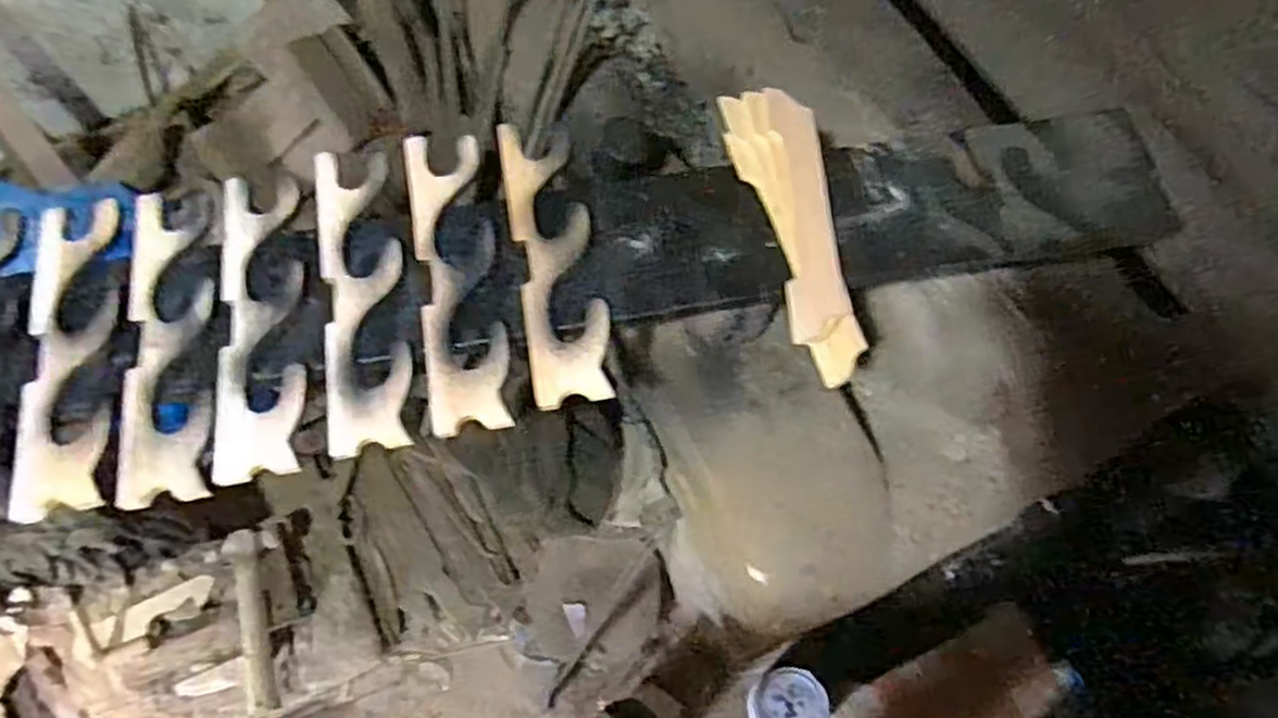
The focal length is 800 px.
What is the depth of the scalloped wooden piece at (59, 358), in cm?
71.8
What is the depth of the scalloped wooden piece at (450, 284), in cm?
75.1
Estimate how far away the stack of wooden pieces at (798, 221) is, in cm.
78.0
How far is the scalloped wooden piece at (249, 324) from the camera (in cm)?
73.0
